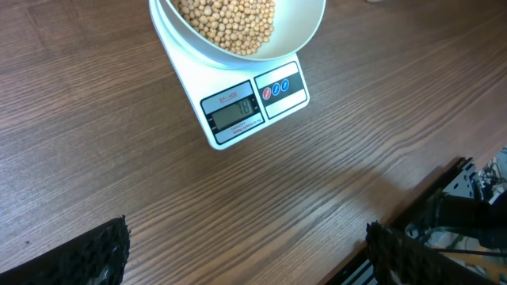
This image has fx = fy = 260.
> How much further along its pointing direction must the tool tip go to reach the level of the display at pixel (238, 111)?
The display at pixel (238, 111) is 21.6 centimeters ahead.
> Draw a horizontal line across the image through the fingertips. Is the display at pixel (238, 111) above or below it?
The display at pixel (238, 111) appears above the fingertips in the image.
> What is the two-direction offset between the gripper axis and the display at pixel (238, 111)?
The gripper should go 1.8 centimeters left and 2.7 centimeters down.
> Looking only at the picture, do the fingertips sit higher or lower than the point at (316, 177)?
In the picture, the fingertips appear lower than the point at (316, 177).
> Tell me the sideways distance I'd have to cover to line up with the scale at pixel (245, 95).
Looks like 1.0 centimeters left.
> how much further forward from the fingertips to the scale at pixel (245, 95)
Still 22.6 centimeters.
